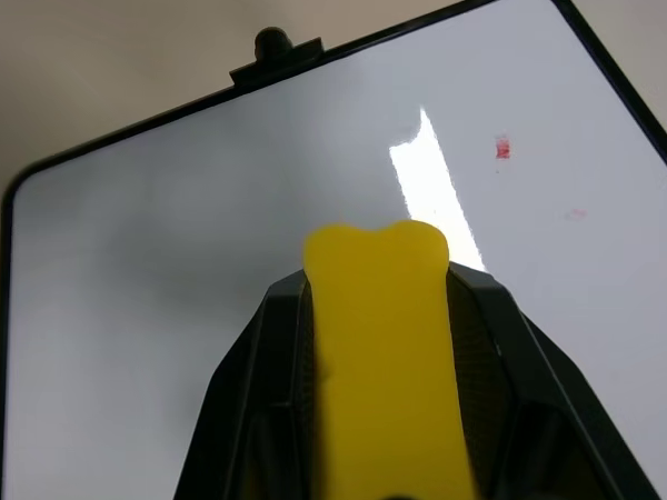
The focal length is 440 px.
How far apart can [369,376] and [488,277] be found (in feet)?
0.102

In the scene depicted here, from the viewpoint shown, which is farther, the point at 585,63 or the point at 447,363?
the point at 585,63

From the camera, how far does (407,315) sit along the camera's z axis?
0.088 m

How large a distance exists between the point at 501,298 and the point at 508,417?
2.2cm

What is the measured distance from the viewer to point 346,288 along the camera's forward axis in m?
0.091

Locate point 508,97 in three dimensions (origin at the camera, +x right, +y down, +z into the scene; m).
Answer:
(0.054, -0.047, 0.133)

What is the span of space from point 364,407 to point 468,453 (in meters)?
0.019

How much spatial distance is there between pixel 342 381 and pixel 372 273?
0.90 inches

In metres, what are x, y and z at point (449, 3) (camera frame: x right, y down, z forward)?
(0.038, -0.081, 0.142)

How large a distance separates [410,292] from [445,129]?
6.7 cm

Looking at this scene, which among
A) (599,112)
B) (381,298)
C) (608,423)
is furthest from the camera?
(599,112)

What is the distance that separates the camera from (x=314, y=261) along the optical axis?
92 mm

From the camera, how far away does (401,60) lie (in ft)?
0.466

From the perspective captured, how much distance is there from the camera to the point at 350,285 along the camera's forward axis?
3.59 inches

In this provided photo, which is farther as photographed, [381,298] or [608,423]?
[381,298]

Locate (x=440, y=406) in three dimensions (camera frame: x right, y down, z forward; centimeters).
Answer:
(1.9, 2.8, 7.9)

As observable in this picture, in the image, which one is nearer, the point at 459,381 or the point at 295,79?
the point at 459,381

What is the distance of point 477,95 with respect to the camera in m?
0.135

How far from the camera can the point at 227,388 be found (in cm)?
6.5

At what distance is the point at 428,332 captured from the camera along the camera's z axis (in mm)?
86

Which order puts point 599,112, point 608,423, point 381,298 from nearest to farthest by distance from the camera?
point 608,423
point 381,298
point 599,112

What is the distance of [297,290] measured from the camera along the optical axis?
85mm

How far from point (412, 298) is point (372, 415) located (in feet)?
0.080
